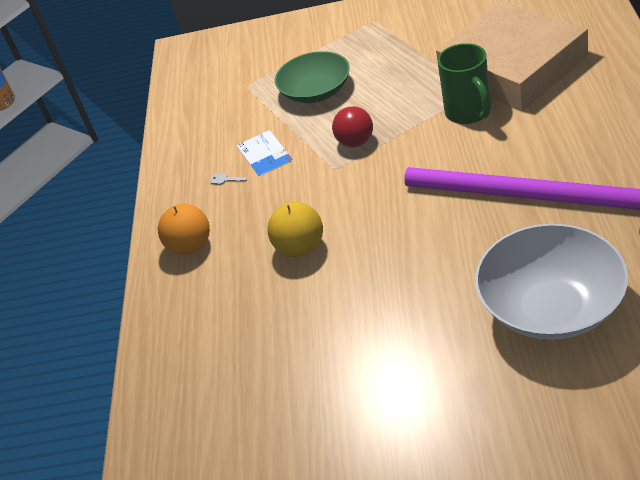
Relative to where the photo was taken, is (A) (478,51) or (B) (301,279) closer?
(B) (301,279)

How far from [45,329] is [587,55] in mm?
1509

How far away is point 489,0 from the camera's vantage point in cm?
152.8

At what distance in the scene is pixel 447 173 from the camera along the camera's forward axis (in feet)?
3.998

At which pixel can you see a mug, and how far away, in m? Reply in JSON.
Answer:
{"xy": [464, 85], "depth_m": 1.275}

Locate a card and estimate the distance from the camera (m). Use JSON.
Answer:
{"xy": [264, 153], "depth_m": 1.363}

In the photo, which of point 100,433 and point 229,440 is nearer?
point 229,440

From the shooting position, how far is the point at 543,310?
1060mm

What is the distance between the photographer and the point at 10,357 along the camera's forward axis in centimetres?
229.2

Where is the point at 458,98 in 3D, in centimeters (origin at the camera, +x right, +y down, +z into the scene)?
(18.7, -19.1, 129.3)

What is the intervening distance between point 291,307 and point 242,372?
105 millimetres

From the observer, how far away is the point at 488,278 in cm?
107.3

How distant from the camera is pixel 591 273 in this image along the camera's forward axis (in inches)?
42.10

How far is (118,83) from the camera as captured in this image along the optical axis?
3061mm

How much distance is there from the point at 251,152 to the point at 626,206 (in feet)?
1.724

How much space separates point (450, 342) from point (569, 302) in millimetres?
139

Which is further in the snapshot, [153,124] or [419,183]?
[153,124]

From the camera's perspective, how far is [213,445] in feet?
3.362

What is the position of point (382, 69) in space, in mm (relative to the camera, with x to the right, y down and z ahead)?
(95, -259, 1452)
